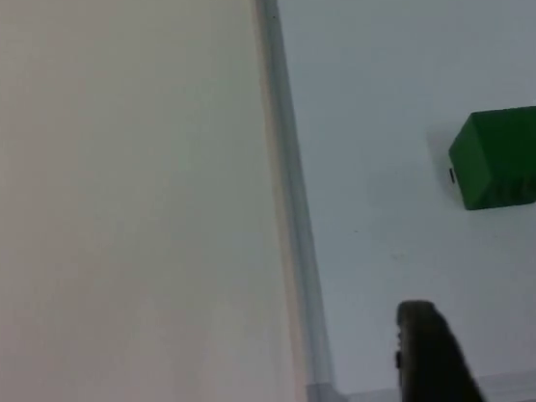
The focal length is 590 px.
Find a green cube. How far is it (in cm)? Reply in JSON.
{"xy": [506, 158], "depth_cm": 36.8}
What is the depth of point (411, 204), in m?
0.410
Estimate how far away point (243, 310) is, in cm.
37.0
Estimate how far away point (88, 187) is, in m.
0.406
